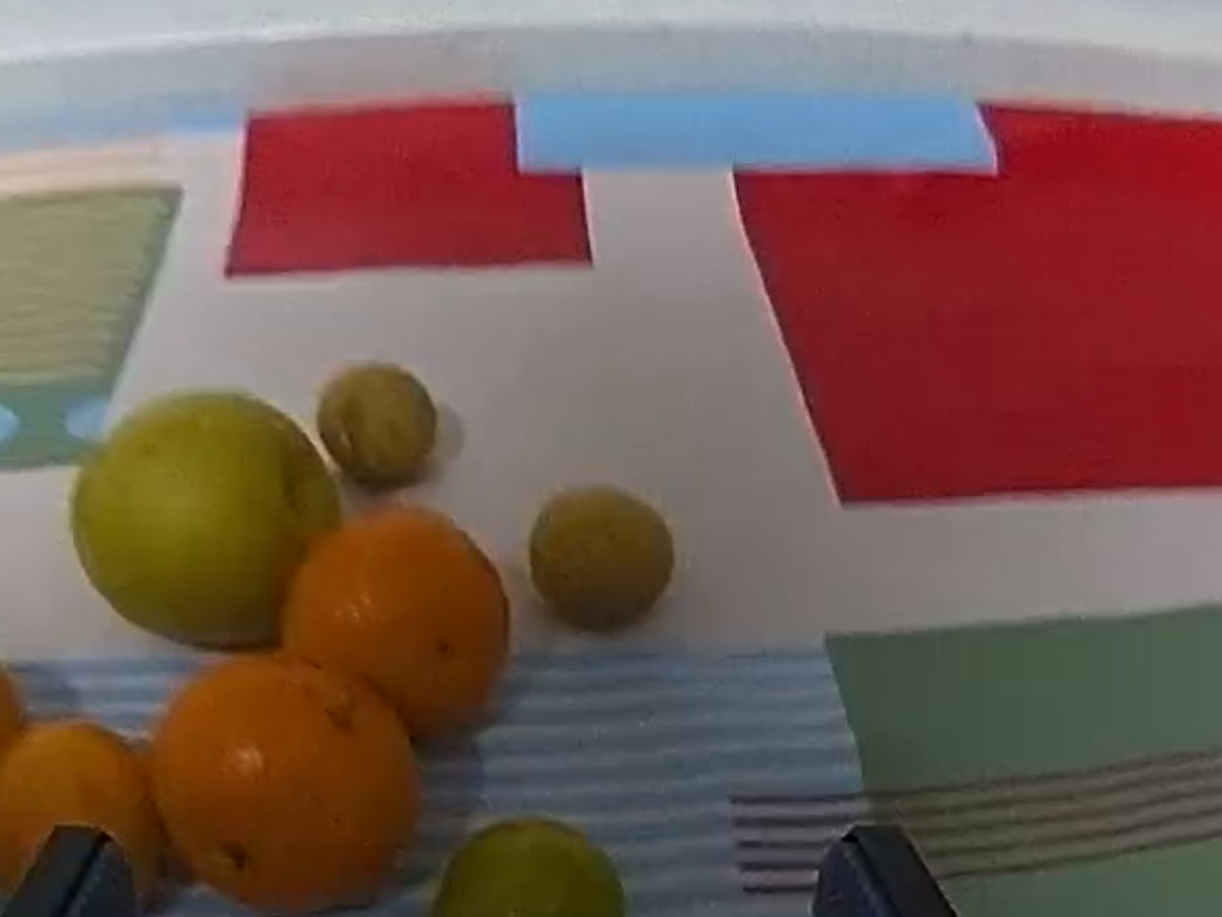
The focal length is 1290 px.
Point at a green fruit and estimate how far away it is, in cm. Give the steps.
Pixel: (206, 497)
Endpoints: (140, 624), (258, 402)
Size in the image = sqrt((258 - 140)^2 + (624 - 402)^2) = 251 px
True size: about 4.7 cm
Depth = focal length * true size / size in the image = 1290 * 4.7 / 251 = 24.2 cm
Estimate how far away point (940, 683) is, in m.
0.238
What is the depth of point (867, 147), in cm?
39.4
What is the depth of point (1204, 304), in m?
0.339
